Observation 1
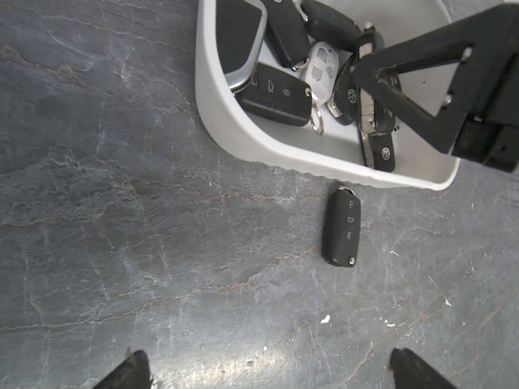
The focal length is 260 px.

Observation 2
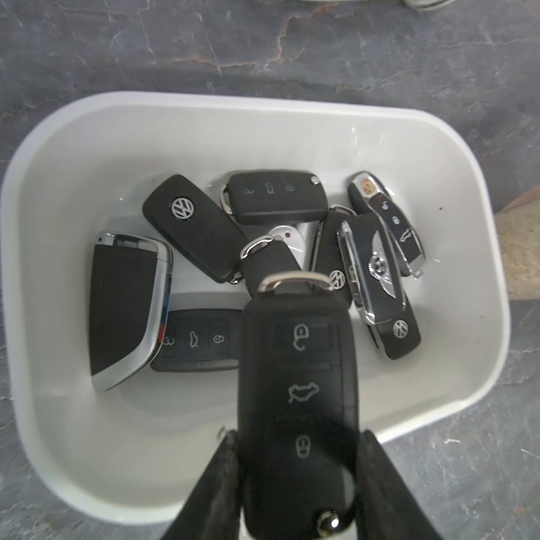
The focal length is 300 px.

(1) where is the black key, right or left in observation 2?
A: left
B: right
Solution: A
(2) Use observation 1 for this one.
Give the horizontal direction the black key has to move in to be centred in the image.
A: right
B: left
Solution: B
